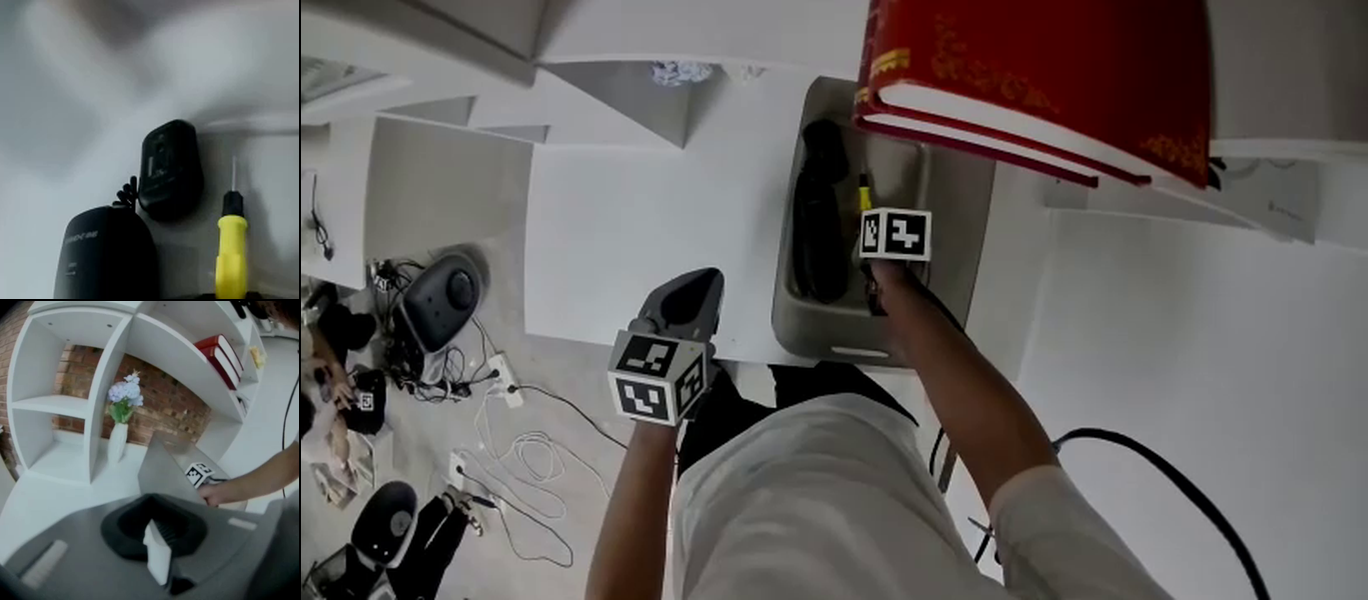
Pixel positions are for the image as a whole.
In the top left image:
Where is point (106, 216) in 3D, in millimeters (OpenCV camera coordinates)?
(-29, 42, 133)

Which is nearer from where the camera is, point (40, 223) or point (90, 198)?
point (90, 198)

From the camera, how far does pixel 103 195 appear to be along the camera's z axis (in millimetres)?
253

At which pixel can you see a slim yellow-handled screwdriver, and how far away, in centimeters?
[229, 267], 9.0 centimeters

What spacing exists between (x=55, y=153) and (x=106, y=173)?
0.135 meters

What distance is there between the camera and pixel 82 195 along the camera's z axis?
0.284 meters

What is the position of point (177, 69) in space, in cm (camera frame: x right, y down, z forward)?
(3.8, -12.5, 31.9)

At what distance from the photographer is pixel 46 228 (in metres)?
0.301

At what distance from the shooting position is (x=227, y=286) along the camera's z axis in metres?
0.085

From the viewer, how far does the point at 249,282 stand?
0.331 ft

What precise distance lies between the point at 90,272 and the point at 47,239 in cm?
21.7

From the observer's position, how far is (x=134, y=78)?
1.105ft

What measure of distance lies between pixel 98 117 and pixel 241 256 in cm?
31.7

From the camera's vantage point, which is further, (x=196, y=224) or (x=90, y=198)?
(x=90, y=198)

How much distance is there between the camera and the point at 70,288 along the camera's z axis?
0.361 ft

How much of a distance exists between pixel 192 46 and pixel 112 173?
199mm

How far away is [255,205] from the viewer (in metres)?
0.133

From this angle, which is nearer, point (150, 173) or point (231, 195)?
point (231, 195)
